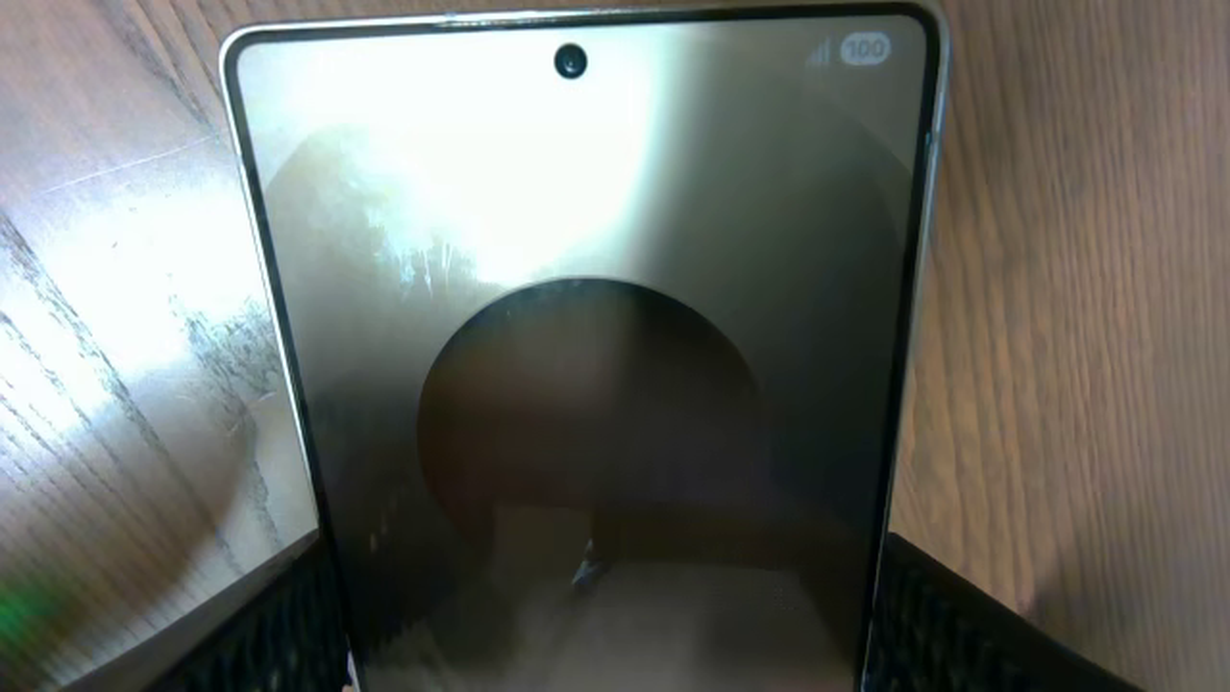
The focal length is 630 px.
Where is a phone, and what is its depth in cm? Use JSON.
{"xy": [590, 202], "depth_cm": 6.7}
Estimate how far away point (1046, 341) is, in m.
0.283
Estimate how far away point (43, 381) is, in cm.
20.5
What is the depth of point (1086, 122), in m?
0.254
